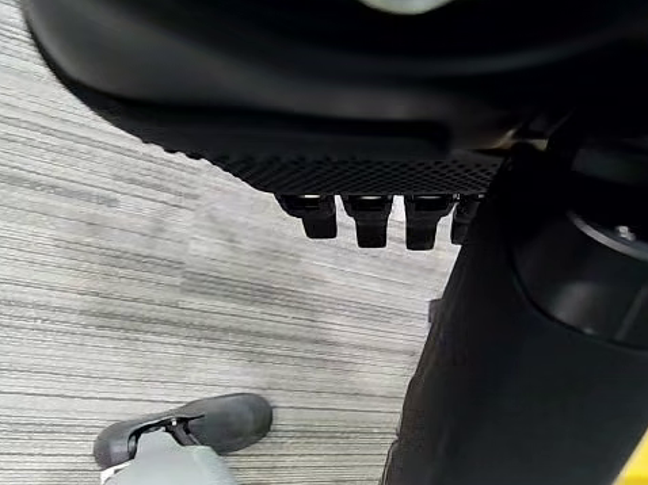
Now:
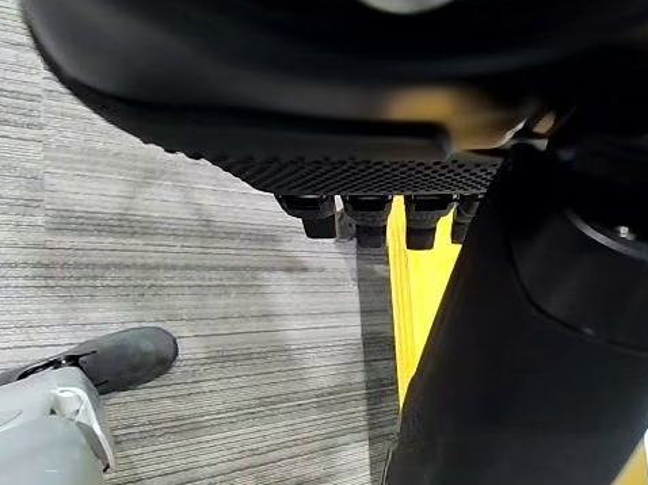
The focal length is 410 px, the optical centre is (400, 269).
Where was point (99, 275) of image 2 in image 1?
[215, 336]
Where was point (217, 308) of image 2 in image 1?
[312, 380]
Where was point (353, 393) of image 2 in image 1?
out of view
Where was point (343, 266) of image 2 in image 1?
hidden
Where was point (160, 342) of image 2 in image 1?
[258, 409]
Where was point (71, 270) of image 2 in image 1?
[192, 329]
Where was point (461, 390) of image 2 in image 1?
on the gripper
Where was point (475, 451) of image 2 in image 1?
on the gripper
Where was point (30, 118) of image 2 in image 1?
[184, 186]
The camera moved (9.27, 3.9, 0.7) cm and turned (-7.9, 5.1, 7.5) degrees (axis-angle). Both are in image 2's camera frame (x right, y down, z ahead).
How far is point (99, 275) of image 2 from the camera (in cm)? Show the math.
Match in image 1: (215, 336)
Lens distortion: small
Without the rotation = (215, 336) rotated by (7.9, -5.1, -7.5) degrees = (180, 307)
Disparity in x = 180 - 99 = 81 px
Pixels from centre = 180 - 400 = -220 px
Depth = (focal length * move right - pixels from centre * move ahead) / disparity = (410 * 9.27 - (-220) * 0.7) / 81 = (3800.7 - (-154)) / 81 = 3954.7 / 81 = 48.8 cm
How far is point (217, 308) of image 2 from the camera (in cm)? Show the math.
Match in image 1: (312, 380)
Lens distortion: small
Without the rotation = (312, 380) rotated by (7.9, -5.1, -7.5) degrees = (288, 336)
Disparity in x = 288 - 217 = 71 px
Pixels from centre = 288 - 400 = -112 px
Depth = (focal length * move right - pixels from centre * move ahead) / disparity = (410 * 9.27 - (-112) * 0.7) / 71 = (3800.7 - (-78.4)) / 71 = 3879.1 / 71 = 54.6 cm
